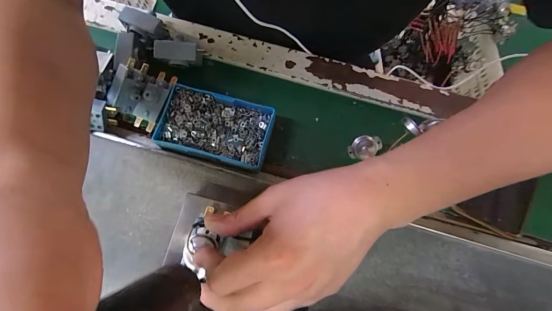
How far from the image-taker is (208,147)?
294 millimetres

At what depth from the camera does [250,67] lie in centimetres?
32.3

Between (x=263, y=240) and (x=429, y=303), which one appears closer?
(x=263, y=240)

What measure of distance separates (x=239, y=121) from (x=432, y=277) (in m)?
0.243

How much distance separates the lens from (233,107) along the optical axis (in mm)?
301

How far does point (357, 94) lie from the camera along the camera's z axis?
311mm

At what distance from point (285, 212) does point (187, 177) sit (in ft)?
0.428

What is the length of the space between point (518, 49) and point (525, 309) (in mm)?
695

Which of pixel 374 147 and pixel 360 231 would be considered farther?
pixel 374 147

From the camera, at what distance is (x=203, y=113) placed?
300 millimetres

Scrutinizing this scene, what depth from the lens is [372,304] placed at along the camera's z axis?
248mm

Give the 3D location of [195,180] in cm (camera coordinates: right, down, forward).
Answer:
(-7.9, 2.5, 26.7)

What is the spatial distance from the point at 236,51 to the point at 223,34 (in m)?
0.027

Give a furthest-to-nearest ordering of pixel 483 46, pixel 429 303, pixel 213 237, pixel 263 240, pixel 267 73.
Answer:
pixel 483 46 > pixel 267 73 > pixel 429 303 > pixel 213 237 > pixel 263 240

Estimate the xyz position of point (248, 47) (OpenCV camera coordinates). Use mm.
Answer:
(-33, -129, 327)

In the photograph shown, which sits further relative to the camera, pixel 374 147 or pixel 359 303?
pixel 374 147

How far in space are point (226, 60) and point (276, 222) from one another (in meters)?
0.222

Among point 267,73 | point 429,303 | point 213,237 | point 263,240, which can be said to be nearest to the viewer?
point 263,240

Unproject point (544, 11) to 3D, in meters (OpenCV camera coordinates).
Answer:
(0.179, -0.096, 0.182)

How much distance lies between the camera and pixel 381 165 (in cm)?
18.0

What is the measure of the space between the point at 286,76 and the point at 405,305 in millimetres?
263

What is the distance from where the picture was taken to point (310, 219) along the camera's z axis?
171mm

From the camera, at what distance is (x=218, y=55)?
1.063 feet
